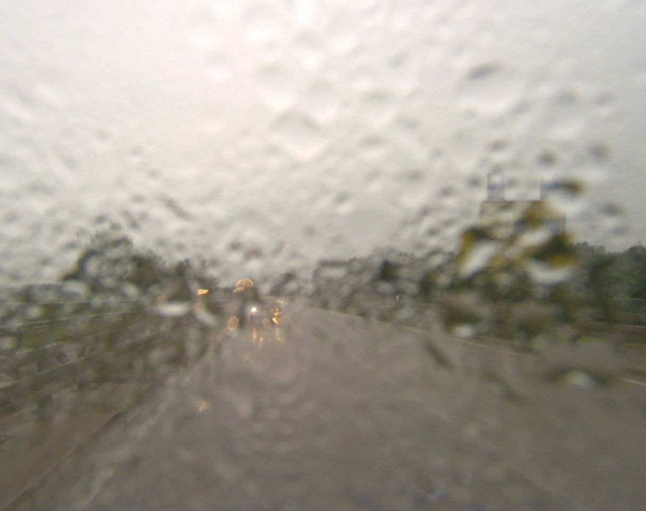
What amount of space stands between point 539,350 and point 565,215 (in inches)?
303

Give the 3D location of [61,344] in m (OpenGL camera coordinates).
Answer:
(-7.77, -2.62, -13.44)

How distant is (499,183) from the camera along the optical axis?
58.6 ft

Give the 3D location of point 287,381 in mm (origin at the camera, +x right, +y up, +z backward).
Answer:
(-710, -2436, -9152)

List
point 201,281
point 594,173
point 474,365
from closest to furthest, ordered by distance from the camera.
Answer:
point 474,365 < point 594,173 < point 201,281

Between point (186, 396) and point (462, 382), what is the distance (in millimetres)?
4922

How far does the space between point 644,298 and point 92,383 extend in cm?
2044

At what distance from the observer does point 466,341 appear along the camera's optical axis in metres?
15.3

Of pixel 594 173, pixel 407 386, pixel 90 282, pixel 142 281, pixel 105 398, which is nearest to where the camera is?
pixel 105 398

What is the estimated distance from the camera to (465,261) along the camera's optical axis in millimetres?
17927

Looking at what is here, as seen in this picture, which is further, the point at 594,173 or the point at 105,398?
the point at 594,173

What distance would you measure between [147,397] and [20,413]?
9.31ft

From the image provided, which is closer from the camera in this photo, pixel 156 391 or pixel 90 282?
pixel 156 391

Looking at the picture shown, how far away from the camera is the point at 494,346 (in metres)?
13.4

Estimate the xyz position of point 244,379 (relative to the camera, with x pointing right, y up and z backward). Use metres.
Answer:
(-1.56, -2.43, -9.24)

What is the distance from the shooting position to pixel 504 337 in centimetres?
1465

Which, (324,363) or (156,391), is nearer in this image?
(156,391)

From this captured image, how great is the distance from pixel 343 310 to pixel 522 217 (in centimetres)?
2475

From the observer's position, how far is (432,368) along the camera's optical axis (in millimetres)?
10613

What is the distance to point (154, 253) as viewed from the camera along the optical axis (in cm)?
4072

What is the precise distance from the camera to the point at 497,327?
14.6 metres

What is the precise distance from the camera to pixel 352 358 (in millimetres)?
12216

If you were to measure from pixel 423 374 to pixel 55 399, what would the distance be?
266 inches
